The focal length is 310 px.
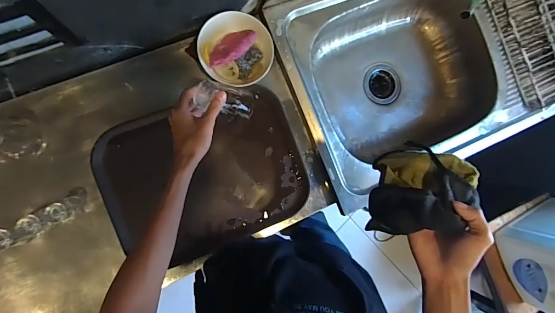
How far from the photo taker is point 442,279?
1.274 feet

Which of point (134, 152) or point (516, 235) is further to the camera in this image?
point (516, 235)

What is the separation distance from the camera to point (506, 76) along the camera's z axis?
0.79 m

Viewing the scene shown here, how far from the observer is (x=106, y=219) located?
2.071ft

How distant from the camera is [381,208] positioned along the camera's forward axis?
0.44 metres

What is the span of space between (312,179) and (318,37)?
1.212 ft

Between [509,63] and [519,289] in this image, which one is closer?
[509,63]

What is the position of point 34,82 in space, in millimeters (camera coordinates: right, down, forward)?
(-472, -143, 598)

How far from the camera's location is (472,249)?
1.236ft

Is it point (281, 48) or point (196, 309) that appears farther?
point (281, 48)

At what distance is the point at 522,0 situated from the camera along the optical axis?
30.74 inches

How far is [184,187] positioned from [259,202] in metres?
0.24

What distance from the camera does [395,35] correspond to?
0.87 metres

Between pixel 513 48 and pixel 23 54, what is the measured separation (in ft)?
3.40

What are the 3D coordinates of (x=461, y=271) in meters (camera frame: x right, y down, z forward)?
(0.226, 0.141, 0.381)

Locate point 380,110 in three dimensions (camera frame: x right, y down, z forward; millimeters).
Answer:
(291, -131, 869)

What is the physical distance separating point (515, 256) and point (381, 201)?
106.8 centimetres

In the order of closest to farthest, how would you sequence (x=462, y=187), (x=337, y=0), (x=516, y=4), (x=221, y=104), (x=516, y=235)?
(x=462, y=187) < (x=221, y=104) < (x=337, y=0) < (x=516, y=4) < (x=516, y=235)

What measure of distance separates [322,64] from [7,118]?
2.284ft

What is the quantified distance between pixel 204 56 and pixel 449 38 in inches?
27.21

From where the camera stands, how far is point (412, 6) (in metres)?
0.83

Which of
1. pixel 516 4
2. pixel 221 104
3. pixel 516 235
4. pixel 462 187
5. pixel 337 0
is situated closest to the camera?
pixel 462 187

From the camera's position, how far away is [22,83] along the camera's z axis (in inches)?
23.04
